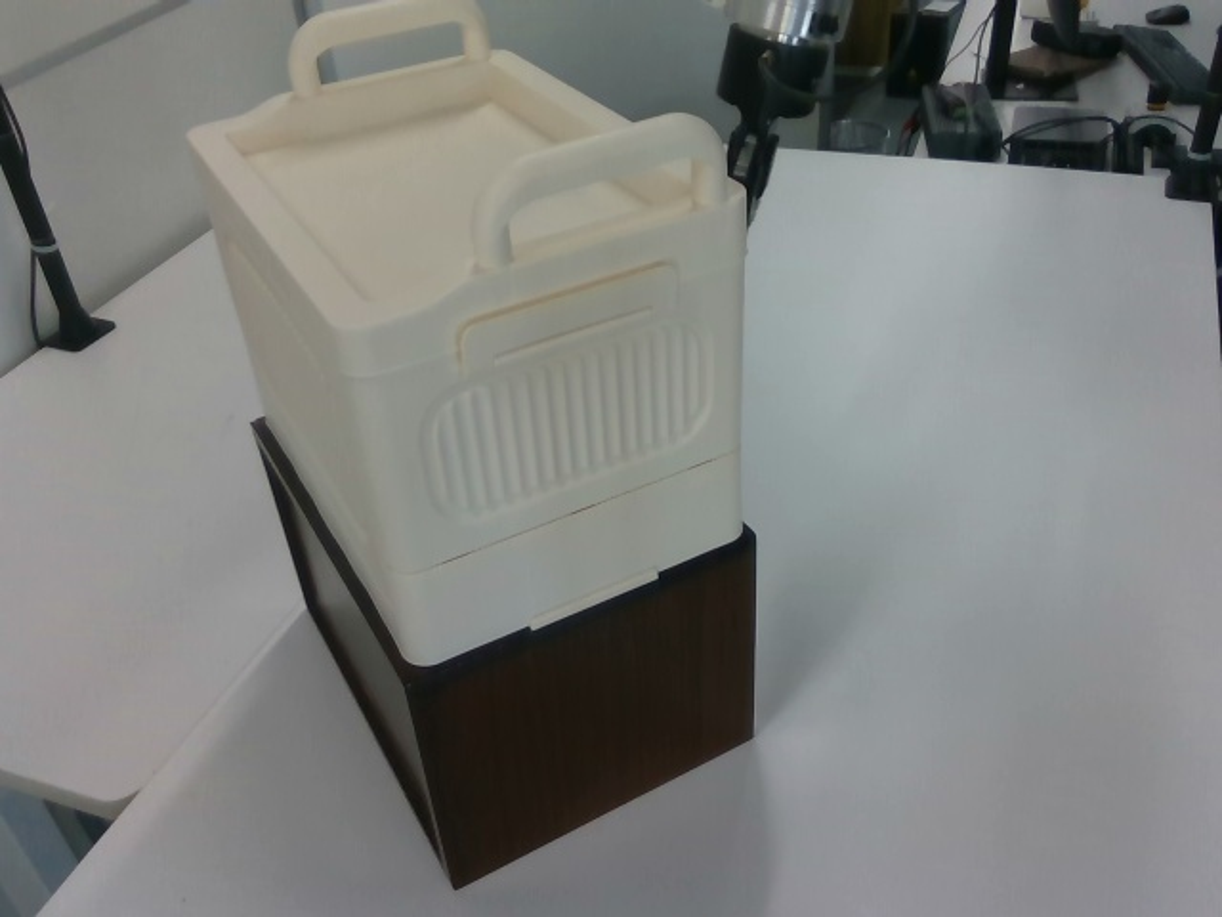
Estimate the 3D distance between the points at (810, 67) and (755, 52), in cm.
4.2
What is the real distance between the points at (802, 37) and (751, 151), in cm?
8.5
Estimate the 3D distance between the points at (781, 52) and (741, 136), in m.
0.06
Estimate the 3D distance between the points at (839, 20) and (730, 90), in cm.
8.9
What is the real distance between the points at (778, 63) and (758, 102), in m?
0.03
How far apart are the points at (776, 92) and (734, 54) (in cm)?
4.2
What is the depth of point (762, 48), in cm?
82.4
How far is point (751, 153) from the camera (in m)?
0.85
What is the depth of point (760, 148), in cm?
85.0
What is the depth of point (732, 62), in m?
0.84
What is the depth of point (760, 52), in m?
0.82
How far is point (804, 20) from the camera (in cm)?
80.5
